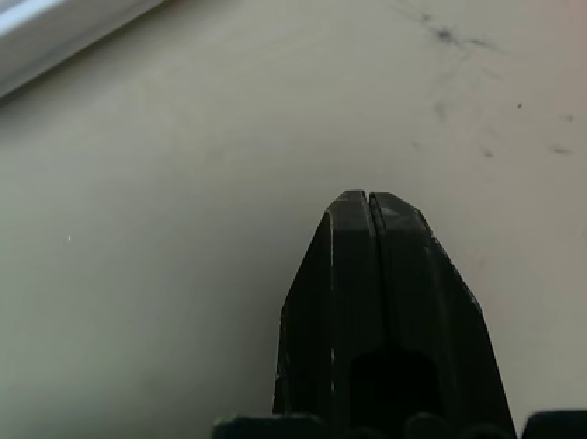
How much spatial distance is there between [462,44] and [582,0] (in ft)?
0.17

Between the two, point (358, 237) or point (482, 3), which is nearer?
point (358, 237)

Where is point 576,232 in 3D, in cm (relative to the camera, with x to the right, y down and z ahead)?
(7.9, 0.4, 15.1)

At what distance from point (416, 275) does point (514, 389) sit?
67 mm

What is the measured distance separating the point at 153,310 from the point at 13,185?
0.122 ft

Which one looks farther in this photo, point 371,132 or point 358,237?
point 371,132

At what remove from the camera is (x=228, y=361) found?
0.387 ft

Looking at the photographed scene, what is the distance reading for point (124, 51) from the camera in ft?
0.41

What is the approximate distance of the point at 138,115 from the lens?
12.2 centimetres

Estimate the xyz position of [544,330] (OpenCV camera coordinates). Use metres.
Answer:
(0.065, 0.029, 0.142)

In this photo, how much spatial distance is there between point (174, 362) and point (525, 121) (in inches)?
4.42

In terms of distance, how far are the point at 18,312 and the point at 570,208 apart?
5.45 inches

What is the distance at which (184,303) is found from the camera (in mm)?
118

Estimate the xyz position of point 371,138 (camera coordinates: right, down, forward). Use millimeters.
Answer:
(20, -21, 137)

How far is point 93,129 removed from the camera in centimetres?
11.8

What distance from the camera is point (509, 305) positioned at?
0.14 metres

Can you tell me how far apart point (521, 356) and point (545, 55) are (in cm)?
8.8

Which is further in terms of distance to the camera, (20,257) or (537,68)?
(537,68)

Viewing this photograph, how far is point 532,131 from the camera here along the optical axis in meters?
0.15

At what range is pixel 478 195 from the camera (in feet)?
0.47

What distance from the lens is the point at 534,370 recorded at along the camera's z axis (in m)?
0.14
